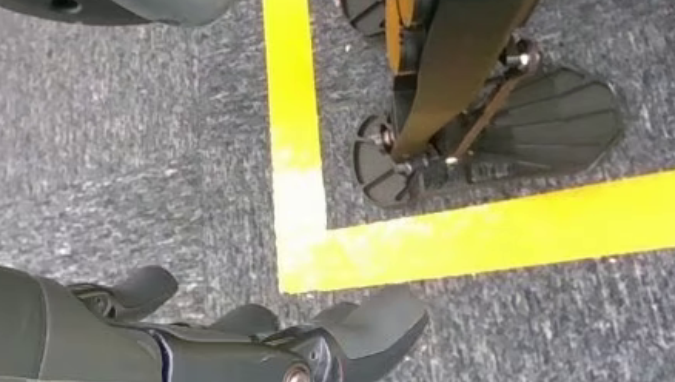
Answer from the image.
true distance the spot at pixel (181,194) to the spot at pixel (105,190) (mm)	140
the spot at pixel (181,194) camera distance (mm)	855
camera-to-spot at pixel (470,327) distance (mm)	667
